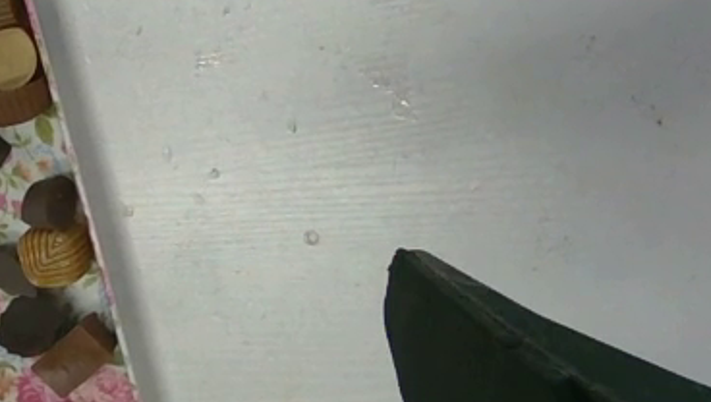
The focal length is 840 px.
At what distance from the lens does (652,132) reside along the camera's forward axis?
1.032 feet

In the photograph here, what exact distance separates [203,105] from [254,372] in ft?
0.391

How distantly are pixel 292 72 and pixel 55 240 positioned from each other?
0.121m

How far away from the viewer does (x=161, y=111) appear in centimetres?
33.1

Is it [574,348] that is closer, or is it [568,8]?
[574,348]

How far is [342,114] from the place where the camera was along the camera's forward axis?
1.062 ft

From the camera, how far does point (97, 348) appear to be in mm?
351

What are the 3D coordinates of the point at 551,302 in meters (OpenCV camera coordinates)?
(0.071, 0.038, 0.340)

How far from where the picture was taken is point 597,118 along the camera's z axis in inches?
12.40

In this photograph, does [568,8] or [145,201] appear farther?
[145,201]

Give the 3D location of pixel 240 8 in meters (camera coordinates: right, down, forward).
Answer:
(-0.044, -0.073, 0.313)

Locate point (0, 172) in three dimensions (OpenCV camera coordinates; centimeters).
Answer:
(-15.4, -1.2, 34.3)

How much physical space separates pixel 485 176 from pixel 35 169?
0.600ft

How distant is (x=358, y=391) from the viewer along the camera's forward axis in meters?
0.363

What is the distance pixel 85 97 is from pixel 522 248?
0.180 meters

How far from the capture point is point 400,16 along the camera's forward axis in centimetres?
30.9

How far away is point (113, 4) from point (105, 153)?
0.063 metres

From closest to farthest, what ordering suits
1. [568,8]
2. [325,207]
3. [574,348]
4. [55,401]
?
[574,348] → [568,8] → [325,207] → [55,401]

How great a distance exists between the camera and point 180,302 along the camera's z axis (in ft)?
1.177

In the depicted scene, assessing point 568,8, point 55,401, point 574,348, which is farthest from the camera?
point 55,401

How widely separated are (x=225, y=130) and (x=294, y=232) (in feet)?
0.164

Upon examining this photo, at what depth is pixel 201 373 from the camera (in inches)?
14.56
